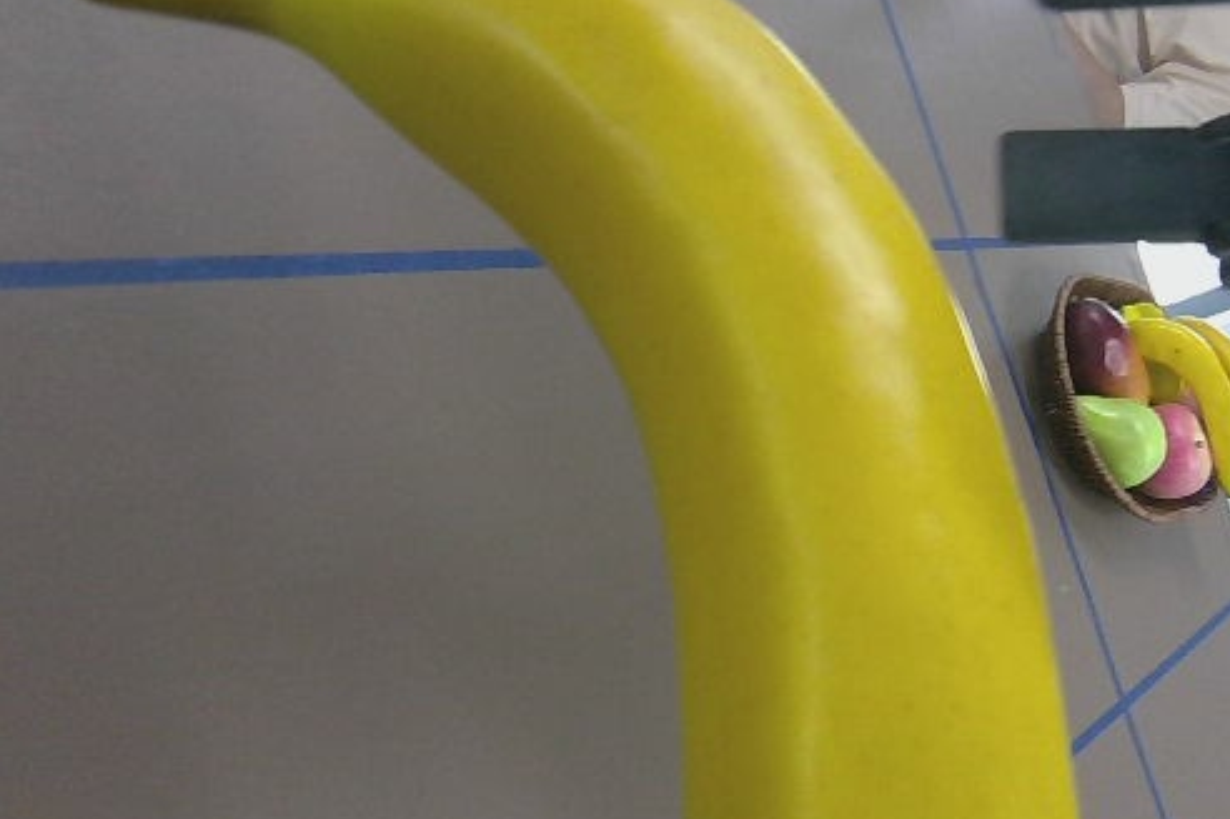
Prompt: Ignore everything else; how wide is the green pear?
a) 227mm
b) 118mm
c) 61mm
Response: c

Prompt: The banana @ (1168,341) — depth?
a) 238mm
b) 1037mm
c) 2164mm
d) 497mm
Response: b

